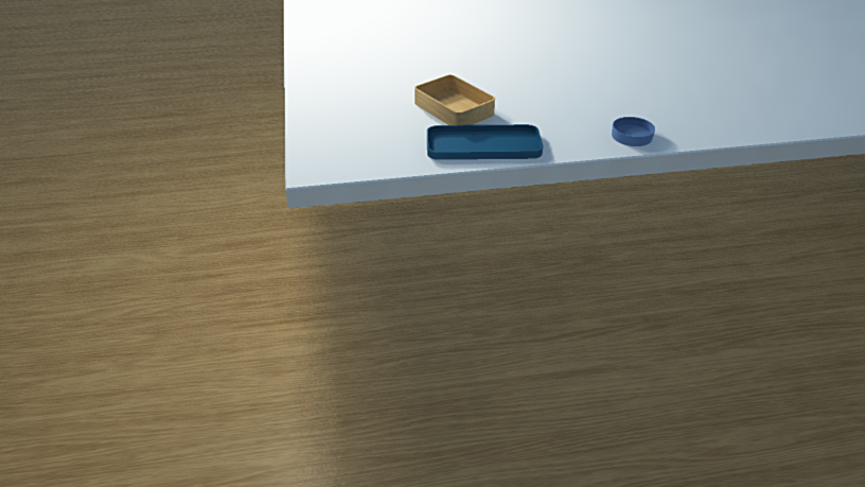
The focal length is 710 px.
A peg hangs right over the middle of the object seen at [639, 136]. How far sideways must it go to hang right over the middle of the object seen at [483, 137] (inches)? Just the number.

8

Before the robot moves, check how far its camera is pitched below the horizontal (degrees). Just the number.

38

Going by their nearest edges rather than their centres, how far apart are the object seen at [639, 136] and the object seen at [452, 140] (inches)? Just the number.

4

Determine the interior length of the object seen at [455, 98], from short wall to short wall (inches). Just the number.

4

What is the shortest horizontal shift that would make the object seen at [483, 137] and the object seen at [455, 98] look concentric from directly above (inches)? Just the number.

4

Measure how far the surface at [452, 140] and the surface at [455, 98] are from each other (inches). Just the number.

5

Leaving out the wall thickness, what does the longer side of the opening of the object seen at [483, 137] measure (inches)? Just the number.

6

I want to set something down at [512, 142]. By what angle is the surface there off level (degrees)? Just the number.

0

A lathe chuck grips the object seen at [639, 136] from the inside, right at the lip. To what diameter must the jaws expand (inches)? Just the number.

2

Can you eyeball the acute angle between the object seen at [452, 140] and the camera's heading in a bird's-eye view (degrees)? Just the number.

89

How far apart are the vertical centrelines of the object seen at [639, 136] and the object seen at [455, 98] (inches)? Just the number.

10

